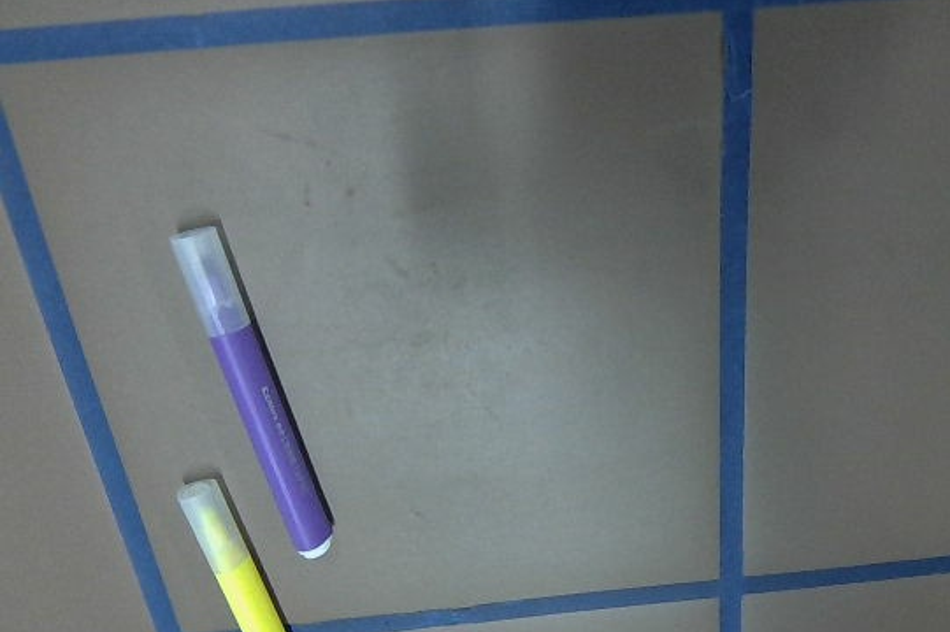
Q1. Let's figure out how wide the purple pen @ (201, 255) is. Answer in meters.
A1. 0.016 meters

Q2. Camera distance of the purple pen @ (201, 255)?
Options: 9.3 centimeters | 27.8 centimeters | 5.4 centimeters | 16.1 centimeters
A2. 27.8 centimeters

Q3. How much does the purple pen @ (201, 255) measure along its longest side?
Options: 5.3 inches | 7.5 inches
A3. 5.3 inches

